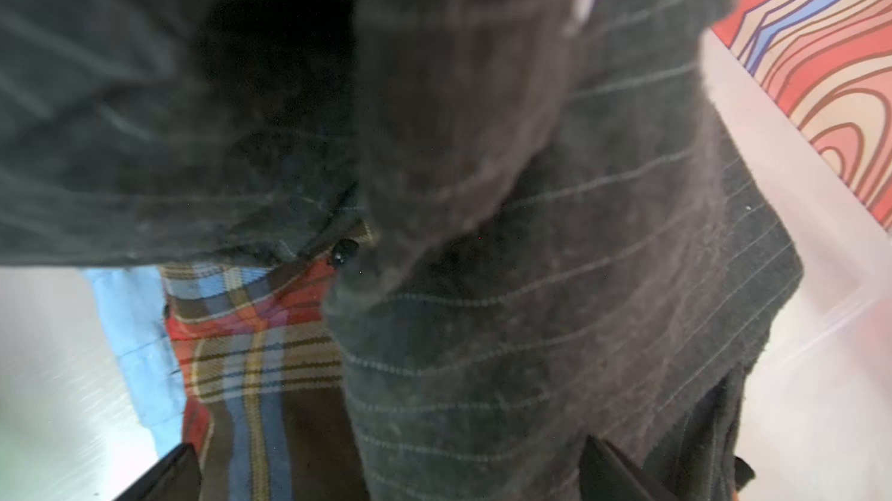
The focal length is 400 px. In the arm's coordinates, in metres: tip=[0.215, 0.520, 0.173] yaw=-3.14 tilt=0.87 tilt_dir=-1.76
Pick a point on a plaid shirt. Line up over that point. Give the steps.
Plaid shirt: at (264, 405)
Where the gripper would land: (340, 431)
Error right in the image ≈ -0.037 m
Error up in the image ≈ 0.012 m
Image right, in the arm's axes = (cos(yaw), sin(yaw)) = (cos(-3.14), sin(-3.14)) = (-1.000, -0.002)
Image up, in the arm's axes = (-sin(yaw), cos(yaw)) = (0.002, -1.000)
Move = error right * image right + error up * image up = -0.037 * (-1.000, -0.002) + 0.012 * (0.002, -1.000) = (0.037, -0.012) m
Goal = tip + move = (0.215, 0.520) + (0.037, -0.012) = (0.252, 0.508) m
Length of the move = sqrt(0.037^2 + (-0.012)^2) = 0.039 m
Already lined up (within 0.02 m)? 0.039 >= 0.02, so no
